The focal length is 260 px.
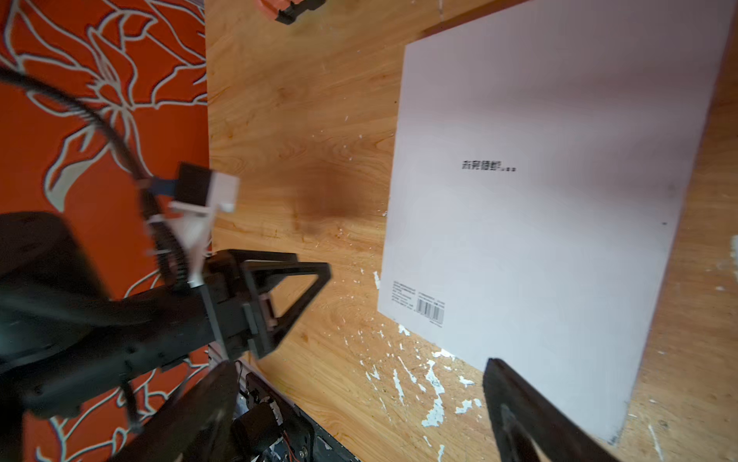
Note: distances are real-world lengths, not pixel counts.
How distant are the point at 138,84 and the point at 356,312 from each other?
0.603 meters

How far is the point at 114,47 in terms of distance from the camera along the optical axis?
47.3 centimetres

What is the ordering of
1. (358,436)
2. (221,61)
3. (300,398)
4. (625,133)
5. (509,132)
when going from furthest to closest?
(221,61) → (300,398) → (358,436) → (509,132) → (625,133)

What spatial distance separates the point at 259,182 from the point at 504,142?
39.9 cm

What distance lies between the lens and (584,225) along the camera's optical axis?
191 mm

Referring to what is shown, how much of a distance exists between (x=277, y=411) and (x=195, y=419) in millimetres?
473

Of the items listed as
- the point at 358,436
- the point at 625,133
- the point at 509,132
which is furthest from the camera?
the point at 358,436

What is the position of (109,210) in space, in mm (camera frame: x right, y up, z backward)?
(-501, 38, -489)

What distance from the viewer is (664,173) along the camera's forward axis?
6.52 inches

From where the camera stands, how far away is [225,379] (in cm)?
8.8

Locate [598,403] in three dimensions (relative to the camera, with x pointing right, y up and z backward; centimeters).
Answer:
(16.6, -11.6, -19.4)

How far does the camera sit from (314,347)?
39.5cm

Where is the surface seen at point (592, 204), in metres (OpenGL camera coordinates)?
(0.158, 0.017, -0.188)

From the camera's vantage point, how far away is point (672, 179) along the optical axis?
16.4 centimetres

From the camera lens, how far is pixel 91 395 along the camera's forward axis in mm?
182

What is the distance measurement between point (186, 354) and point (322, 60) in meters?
0.347

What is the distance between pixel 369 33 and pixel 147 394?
78.2 centimetres

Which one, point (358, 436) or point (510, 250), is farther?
point (358, 436)

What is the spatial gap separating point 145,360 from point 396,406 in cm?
25.1

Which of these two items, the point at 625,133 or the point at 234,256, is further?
the point at 234,256

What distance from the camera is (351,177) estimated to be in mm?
326

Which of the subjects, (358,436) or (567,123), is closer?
(567,123)

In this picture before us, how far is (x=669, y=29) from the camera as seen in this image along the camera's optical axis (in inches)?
6.30
